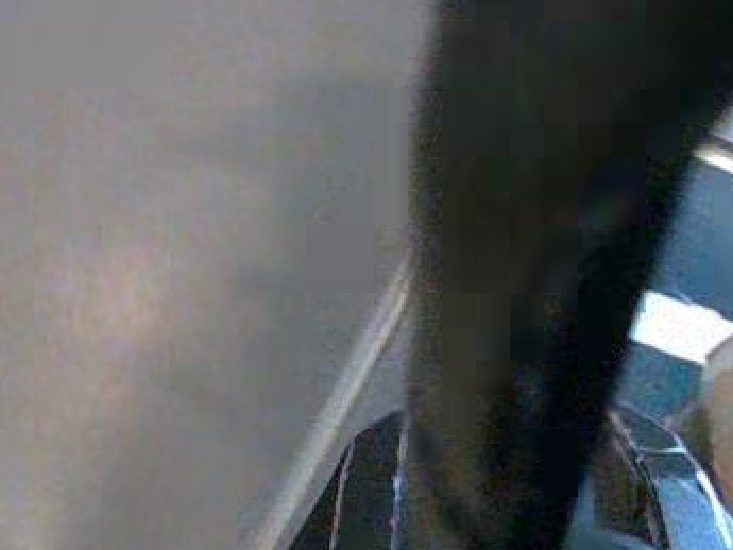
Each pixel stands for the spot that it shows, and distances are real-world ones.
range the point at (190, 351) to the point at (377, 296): 107mm
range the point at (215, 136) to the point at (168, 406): 173mm
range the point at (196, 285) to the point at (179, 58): 118mm
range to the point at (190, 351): 463mm
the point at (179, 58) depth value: 369mm
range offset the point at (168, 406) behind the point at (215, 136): 99mm
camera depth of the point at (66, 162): 403mm
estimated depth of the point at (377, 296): 434mm
